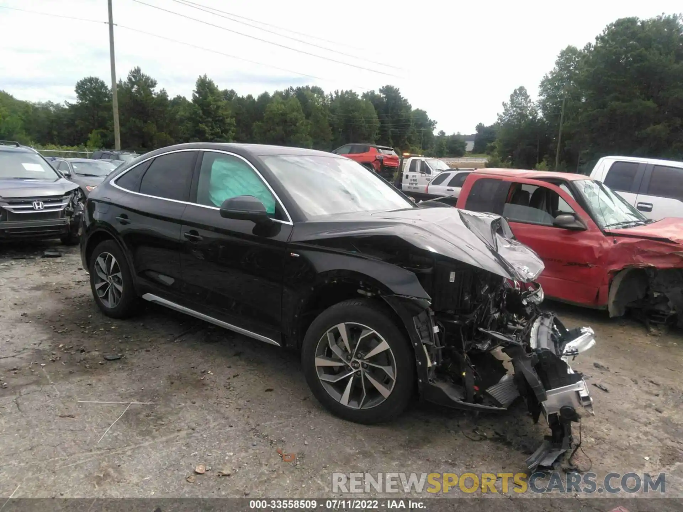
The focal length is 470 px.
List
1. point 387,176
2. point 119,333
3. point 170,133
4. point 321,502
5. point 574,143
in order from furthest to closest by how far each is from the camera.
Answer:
point 170,133 → point 574,143 → point 387,176 → point 119,333 → point 321,502

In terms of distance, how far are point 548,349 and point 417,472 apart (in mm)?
1059

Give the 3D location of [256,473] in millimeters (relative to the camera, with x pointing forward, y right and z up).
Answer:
(2670, -479, -1223)

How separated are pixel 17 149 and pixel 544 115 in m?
58.7

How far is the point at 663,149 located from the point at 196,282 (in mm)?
39102

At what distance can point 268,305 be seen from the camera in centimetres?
350

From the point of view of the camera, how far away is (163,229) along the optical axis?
4164 mm

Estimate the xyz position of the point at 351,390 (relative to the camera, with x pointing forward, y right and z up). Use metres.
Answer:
(3.15, 0.07, -0.89)

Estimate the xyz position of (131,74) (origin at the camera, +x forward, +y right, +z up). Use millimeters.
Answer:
(66438, -29341, 25459)

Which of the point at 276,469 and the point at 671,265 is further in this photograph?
the point at 671,265

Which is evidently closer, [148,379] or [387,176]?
[148,379]

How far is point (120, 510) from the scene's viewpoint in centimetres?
236

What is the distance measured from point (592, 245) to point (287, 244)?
3.64 metres

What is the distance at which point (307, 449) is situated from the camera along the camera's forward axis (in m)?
2.89

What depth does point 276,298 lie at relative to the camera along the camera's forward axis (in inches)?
135

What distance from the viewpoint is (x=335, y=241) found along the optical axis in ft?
10.4

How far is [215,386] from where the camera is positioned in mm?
3643

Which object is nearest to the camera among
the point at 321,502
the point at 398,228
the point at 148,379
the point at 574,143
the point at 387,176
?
the point at 321,502

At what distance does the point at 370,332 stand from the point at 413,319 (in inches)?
12.3

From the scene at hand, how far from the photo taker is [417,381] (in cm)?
288

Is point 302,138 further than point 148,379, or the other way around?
point 302,138

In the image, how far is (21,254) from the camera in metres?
7.92

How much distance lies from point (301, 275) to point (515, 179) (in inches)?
150
